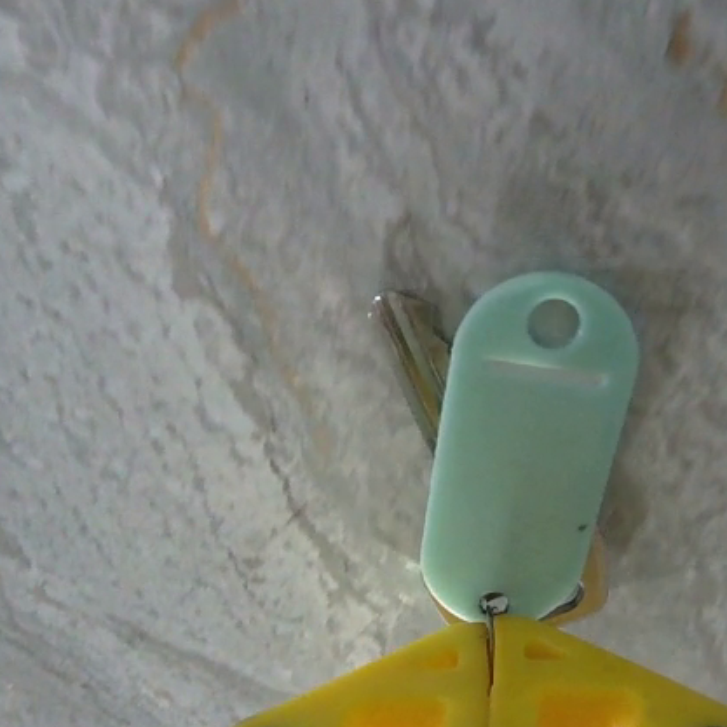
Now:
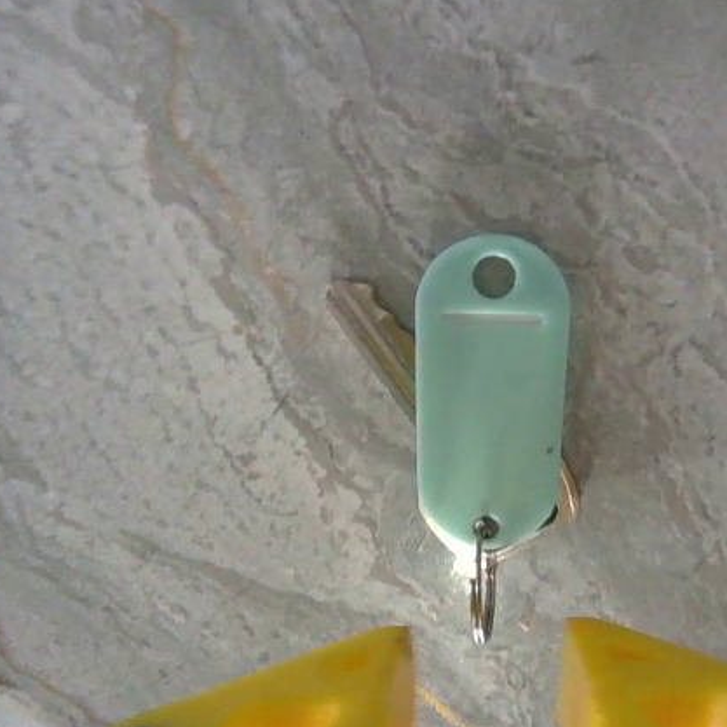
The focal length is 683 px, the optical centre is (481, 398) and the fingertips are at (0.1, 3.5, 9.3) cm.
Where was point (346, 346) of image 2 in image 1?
[373, 467]
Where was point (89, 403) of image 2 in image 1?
[83, 489]
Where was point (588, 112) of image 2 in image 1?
[683, 258]
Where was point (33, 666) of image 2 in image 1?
out of view
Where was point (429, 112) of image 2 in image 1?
[501, 236]
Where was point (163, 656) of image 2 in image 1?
out of view
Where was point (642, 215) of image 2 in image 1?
[726, 371]
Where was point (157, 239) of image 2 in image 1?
[174, 334]
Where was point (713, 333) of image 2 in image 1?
out of view
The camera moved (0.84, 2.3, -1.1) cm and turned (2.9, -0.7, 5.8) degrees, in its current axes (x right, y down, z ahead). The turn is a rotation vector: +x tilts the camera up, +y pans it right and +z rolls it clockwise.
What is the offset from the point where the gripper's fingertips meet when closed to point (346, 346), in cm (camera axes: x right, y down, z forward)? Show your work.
Same point in image 1: (373, 467)
Lens distortion: small
Without the rotation = (373, 467) rotated by (-2.9, 0.7, -5.8) degrees = (390, 512)
Disparity in y = 512 - 346 = 166 px
Pixels from centre = 512 - 398 = 114 px
Depth = (focal length * move down - pixels from centre * move ahead) / disparity = (683 * 2.3 - 114 * (-1.1)) / 166 = (1570.9 - (-125.4)) / 166 = 1696.3 / 166 = 10.2 cm
Right of the camera = (x - centre x) * depth / focal length = (346 - 481) * 10.2 / 683 = -2.0 cm
Down from the camera = (y - centre y) * depth / focal length = (346 - 398) * 10.2 / 683 = -0.8 cm
Offset = (right, down, depth) - fingertips = (-2.0, -0.8, 10.2) - (0.1, 3.5, 9.3) = (-2.1, -4.3, 0.9) cm
Would closing now pinch that exact spot? no
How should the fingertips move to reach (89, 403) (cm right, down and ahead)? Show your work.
Same point in image 1: (83, 489)
Lens distortion: small
Without the rotation = (83, 489) rotated by (-2.9, 0.7, -5.8) degrees = (103, 563)
Disparity in y = 563 - 403 = 160 px
Pixels from centre = 563 - 398 = 165 px
Depth = (focal length * move down - pixels from centre * move ahead) / disparity = (683 * 2.3 - 165 * (-1.1)) / 160 = (1570.9 - (-181.5)) / 160 = 1752.4 / 160 = 11.0 cm
Right of the camera = (x - centre x) * depth / focal length = (89 - 481) * 11.0 / 683 = -6.3 cm
Down from the camera = (y - centre y) * depth / focal length = (403 - 398) * 11.0 / 683 = 0.1 cm
Offset = (right, down, depth) - fingertips = (-6.3, 0.1, 11.0) - (0.1, 3.5, 9.3) = (-6.4, -3.4, 1.7) cm
Would closing now pinch that exact spot? no
